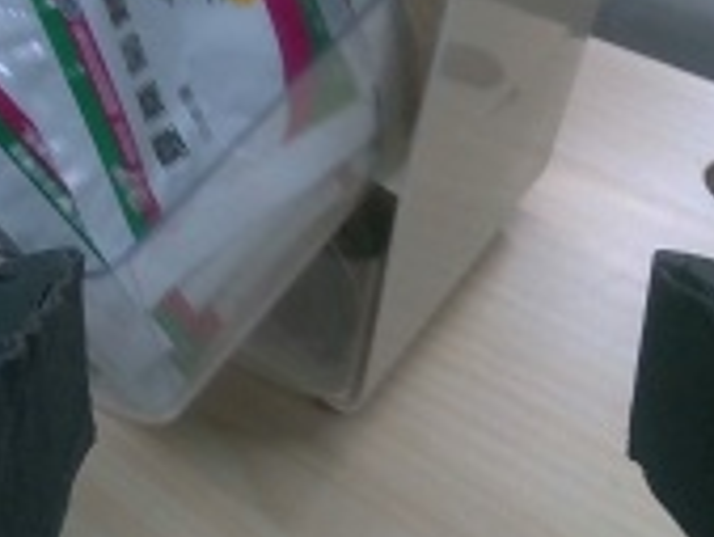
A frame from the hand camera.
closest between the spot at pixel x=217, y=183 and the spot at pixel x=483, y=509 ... The spot at pixel x=217, y=183.
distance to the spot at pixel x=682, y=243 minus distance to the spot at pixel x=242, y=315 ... 7.8 inches.
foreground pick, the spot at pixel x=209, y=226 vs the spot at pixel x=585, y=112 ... The spot at pixel x=209, y=226.
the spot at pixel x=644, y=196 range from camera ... 16.3 inches.
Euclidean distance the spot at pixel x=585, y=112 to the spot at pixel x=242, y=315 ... 12.3 inches.
